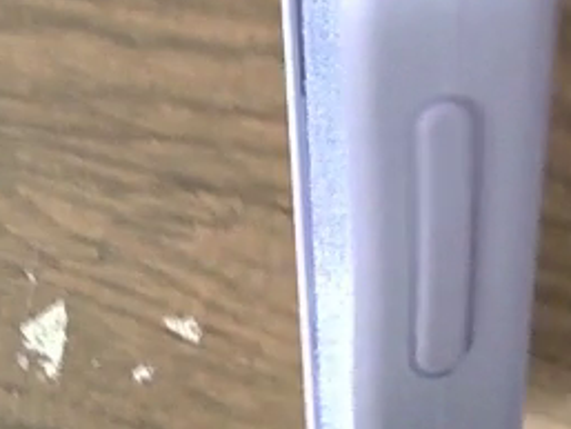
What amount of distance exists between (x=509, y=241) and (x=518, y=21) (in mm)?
13

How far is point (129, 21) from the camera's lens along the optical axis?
0.683 ft

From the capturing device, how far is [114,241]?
0.21 meters

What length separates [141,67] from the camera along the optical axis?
0.679 feet

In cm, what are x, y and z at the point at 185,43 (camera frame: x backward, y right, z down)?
(-20.0, -2.1, -3.8)

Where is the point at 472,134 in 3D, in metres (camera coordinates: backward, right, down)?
(-0.046, 0.010, -0.004)

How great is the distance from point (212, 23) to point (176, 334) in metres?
0.07

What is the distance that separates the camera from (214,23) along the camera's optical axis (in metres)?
0.20

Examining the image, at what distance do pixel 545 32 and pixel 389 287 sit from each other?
0.66 inches

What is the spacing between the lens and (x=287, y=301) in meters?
0.19

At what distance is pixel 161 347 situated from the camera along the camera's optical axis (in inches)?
8.23

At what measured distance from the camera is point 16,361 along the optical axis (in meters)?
0.23

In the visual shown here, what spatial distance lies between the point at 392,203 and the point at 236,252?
14.9cm

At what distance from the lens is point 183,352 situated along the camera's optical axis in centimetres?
20.6

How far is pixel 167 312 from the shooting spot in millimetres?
208

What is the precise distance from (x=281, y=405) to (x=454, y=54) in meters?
0.16

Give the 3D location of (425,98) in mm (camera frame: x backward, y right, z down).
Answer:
(-45, 7, -6)
